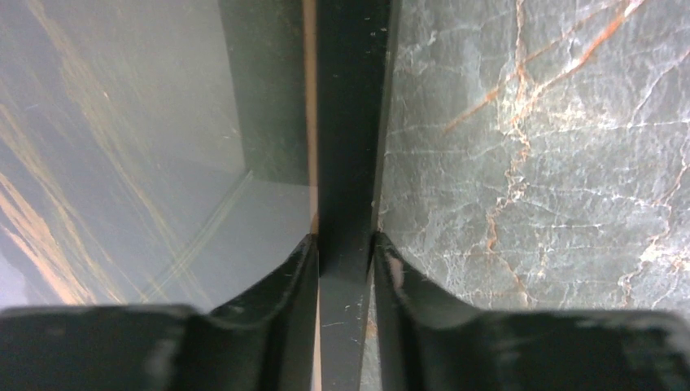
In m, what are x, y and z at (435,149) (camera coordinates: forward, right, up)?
(0.124, 0.030, 0.017)

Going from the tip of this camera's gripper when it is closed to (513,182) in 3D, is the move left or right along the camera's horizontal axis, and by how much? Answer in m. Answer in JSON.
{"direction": "right", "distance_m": 0.060}

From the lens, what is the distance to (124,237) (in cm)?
19.4

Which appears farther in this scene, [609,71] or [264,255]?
[264,255]

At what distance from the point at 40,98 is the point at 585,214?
0.227m

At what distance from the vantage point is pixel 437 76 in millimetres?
111

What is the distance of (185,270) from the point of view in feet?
0.650

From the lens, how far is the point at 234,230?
170 mm

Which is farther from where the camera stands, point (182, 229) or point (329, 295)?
point (182, 229)

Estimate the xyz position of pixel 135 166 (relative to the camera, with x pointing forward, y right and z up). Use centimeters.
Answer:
(16.3, -10.0, 1.4)

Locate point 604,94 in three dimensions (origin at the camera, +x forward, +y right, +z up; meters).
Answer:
(0.103, 0.075, 0.030)

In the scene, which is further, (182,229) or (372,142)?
(182,229)

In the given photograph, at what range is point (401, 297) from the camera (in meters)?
0.081

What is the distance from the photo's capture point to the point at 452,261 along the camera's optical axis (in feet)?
0.494

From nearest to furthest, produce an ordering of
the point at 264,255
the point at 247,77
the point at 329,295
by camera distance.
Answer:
the point at 247,77 < the point at 329,295 < the point at 264,255

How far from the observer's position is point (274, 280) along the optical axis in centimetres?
9.4

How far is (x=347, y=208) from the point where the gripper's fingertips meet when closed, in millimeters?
27

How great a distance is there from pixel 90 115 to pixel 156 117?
3.4 cm

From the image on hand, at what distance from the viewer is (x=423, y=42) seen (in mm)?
106

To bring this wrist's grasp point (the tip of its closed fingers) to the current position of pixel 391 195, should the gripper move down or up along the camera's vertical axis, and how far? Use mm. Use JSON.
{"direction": "up", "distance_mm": 19}

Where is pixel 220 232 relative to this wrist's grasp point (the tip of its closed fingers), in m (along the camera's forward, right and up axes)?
(0.024, -0.062, 0.001)

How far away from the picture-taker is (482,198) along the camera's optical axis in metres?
0.131

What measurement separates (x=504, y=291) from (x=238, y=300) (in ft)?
0.391

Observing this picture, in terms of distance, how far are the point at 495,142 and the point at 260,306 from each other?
0.091m

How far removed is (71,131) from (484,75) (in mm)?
177

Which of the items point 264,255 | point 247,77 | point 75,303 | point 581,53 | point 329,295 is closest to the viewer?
point 581,53

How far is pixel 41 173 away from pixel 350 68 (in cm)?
18.0
